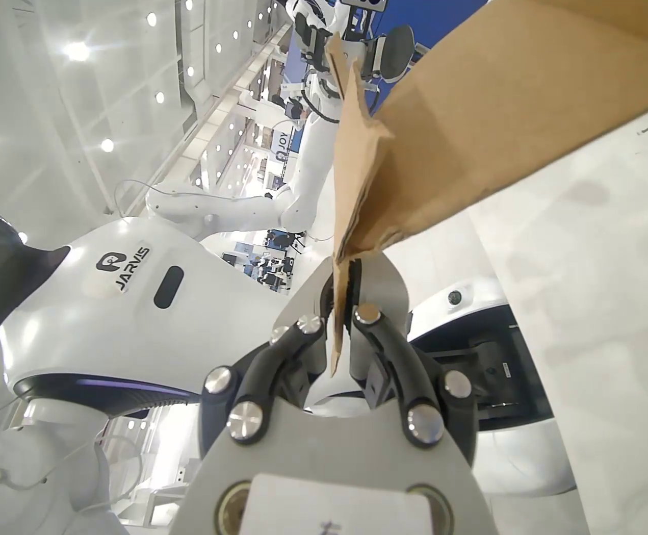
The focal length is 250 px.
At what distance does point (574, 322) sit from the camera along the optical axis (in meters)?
0.230

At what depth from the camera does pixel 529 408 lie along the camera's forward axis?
577mm

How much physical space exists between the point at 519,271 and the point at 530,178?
0.404 ft

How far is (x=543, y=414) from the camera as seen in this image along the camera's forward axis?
0.529 metres

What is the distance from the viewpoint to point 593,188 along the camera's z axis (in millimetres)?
231

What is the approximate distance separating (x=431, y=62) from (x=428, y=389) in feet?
0.345

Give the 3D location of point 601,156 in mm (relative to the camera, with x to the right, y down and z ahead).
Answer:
(291, -115, 225)

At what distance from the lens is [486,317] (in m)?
0.683

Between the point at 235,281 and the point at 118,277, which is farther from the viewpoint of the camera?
the point at 235,281

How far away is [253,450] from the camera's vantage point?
0.189 ft

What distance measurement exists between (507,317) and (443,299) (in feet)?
0.578

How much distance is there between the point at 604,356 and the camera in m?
0.201

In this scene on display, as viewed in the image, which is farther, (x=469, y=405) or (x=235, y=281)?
(x=235, y=281)

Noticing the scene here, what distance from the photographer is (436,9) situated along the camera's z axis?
85.3cm

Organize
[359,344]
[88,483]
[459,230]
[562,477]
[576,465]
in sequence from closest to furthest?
1. [359,344]
2. [576,465]
3. [88,483]
4. [562,477]
5. [459,230]

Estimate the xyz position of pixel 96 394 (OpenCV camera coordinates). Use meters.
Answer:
(-0.283, 0.159, 0.296)

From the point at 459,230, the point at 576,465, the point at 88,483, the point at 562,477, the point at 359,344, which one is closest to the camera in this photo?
the point at 359,344

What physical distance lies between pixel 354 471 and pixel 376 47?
41.8 centimetres

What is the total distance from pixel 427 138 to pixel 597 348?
11.10 inches

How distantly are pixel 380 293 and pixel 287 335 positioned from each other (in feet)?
0.135

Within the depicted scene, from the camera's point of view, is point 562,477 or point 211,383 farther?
point 562,477

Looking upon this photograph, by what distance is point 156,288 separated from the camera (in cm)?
34.4

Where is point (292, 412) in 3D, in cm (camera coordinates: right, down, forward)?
(-0.8, 3.7, 6.4)
